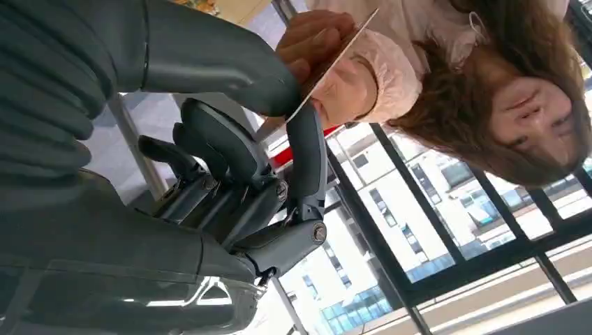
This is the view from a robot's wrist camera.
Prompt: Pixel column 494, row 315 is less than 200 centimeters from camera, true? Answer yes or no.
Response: No.

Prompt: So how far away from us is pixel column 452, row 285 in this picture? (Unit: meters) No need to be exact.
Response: I'd say 3.03 meters.

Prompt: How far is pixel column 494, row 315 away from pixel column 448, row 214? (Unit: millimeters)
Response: The distance is about 1299 millimeters.

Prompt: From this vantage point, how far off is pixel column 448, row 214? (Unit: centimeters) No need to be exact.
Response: Approximately 308 centimeters.

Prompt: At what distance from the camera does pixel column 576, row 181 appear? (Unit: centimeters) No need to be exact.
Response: It's about 261 centimeters away.

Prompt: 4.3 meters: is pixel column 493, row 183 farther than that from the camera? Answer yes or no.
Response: No.

